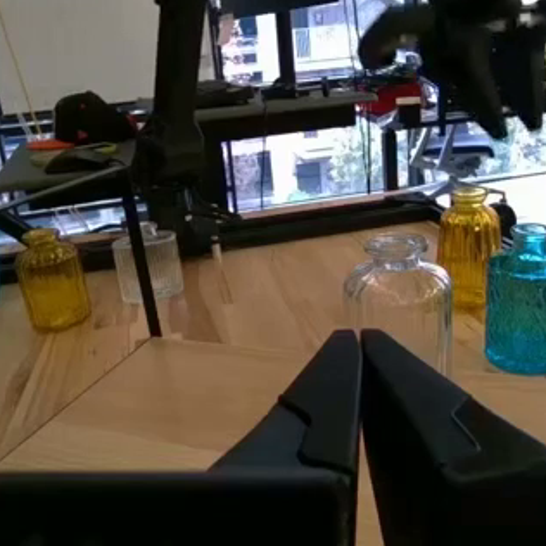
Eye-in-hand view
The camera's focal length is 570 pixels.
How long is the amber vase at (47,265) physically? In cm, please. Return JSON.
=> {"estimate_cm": 10.3}
